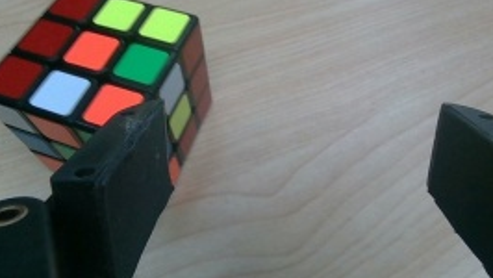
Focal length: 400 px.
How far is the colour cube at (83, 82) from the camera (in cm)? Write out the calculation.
Physical size ≈ 7.8 cm
Opposite edges: (0, 62), (205, 112)
Apparent size = √((205 − 0)² + (112 − 62)²) = 211 px
Depth = focal length × physical size ÷ apparent size = 400 × 7.8 ÷ 211 = 14.8 cm
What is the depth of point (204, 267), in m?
0.15
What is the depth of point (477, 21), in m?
0.22
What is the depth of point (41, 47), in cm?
13.7
